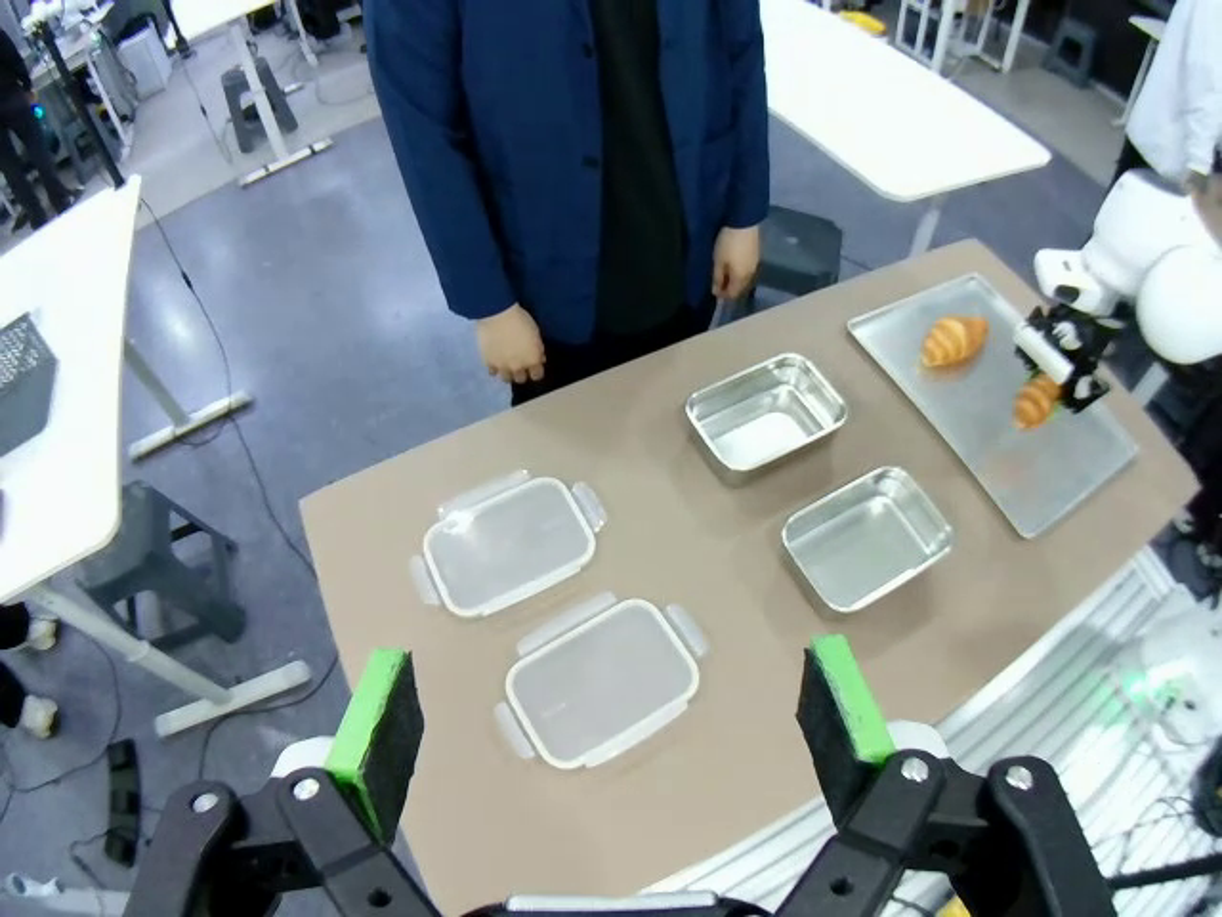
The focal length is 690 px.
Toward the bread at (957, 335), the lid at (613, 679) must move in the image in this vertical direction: up.
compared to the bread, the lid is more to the left in this shot.
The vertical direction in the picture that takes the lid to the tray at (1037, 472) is up.
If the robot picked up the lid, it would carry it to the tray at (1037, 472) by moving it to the right in the frame.
